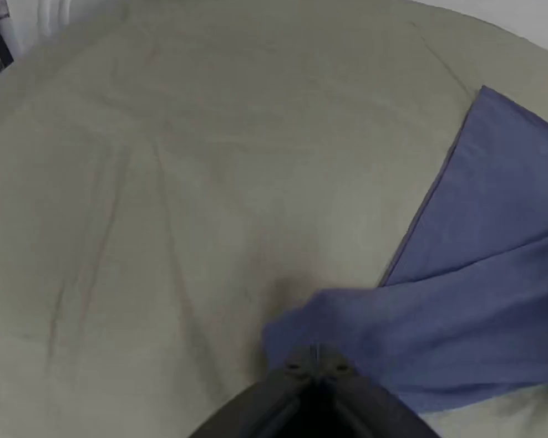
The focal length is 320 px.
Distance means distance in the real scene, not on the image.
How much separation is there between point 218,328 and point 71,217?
154mm

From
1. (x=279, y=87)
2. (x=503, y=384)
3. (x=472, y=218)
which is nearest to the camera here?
(x=503, y=384)

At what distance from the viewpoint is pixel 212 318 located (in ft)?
0.580

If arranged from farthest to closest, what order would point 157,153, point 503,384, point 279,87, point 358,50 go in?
point 358,50
point 279,87
point 157,153
point 503,384

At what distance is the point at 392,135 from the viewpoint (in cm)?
27.8

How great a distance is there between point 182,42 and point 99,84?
0.473 ft

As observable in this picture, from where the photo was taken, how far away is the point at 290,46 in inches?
15.87

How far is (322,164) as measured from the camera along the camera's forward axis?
0.827 ft

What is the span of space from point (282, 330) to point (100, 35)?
613mm

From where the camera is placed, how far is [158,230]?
21.4 centimetres

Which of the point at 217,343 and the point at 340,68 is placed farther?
the point at 340,68

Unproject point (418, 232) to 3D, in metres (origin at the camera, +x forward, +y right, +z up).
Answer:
(0.212, 0.105, -0.010)

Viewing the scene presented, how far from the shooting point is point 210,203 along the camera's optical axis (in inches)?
8.98

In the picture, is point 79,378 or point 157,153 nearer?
point 79,378

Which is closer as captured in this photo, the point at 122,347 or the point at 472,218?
the point at 122,347

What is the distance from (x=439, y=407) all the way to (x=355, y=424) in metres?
0.125

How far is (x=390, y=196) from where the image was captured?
0.760 feet

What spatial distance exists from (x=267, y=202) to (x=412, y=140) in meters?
0.157

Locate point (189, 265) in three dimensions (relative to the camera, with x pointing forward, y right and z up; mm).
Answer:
(198, -55, -30)

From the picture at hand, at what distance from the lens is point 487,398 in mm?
144

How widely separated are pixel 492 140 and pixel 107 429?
419 mm

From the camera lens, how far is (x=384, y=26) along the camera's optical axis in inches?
19.62

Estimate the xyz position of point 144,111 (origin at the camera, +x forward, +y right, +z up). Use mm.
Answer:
(301, -137, 110)
